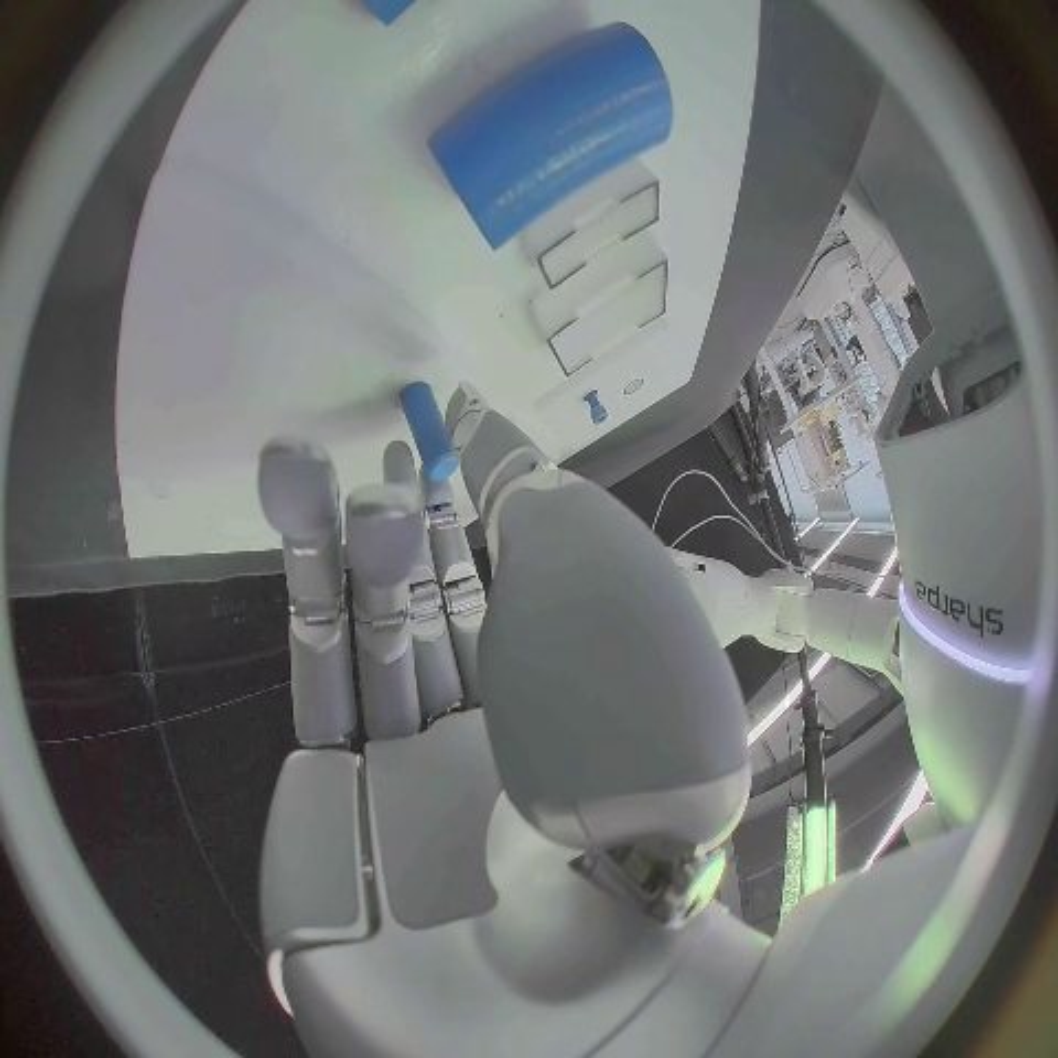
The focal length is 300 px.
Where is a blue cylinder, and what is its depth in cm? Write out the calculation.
Location: (439, 457)
Edges: (412, 384), (447, 479)
Size in the image = √((447 - 412)² + (479 - 384)²) = 101 px
Actual size ≈ 4.6 cm
Distance = focal length × actual size / size in the image = 300 × 4.6 / 101 = 13.7 cm
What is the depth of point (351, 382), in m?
0.123
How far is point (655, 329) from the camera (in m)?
0.187
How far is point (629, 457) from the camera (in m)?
0.544
